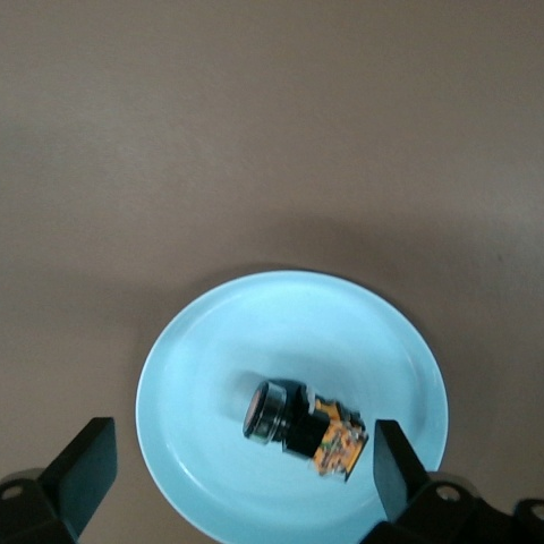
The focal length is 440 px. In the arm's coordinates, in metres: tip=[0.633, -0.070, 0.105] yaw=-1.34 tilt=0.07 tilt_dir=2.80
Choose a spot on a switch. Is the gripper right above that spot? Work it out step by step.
Switch: at (305, 426)
Spot straight below the gripper: (262, 352)
Gap right in the image ≈ 0.025 m
Gap up in the image ≈ -0.036 m
Image right, in the arm's axes = (cos(yaw), sin(yaw)) = (cos(-1.34), sin(-1.34)) = (0.229, -0.973)
Image up, in the arm's axes = (-sin(yaw), cos(yaw)) = (0.973, 0.229)
Move = gap right × image right + gap up × image up = 0.025 × (0.229, -0.973) + (-0.036) × (0.973, 0.229) = (-0.029, -0.033) m
Goal = tip + move = (0.633, -0.070) + (-0.029, -0.033) = (0.604, -0.103) m
Distance to move = √((-0.029)² + (-0.033)²) = 0.044 m
Lined up (within 0.02 m)? 0.044 ≥ 0.02, so no
